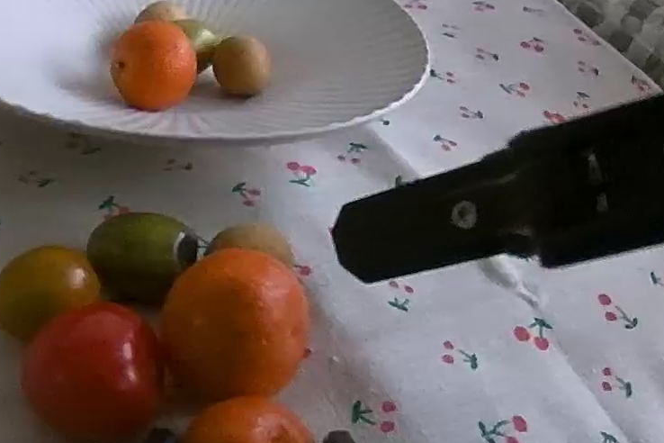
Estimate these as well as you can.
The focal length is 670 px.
**The red tomato seen at 92,372 should sit in the middle of the final image. Adding canvas is not allowed, only trimming: which side, right or left?**
Right

**When the small orange seen at 152,58 is dragged toward the photo's centre, which side of it trails, left or right?**
Left

